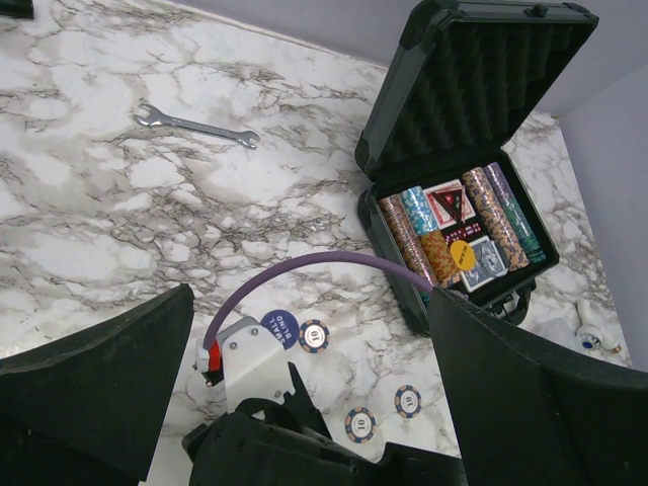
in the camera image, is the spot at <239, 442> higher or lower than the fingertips lower
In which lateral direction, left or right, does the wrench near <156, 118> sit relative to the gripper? left
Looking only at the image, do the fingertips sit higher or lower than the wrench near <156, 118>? lower
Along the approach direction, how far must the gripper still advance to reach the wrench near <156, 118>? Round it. 34 cm
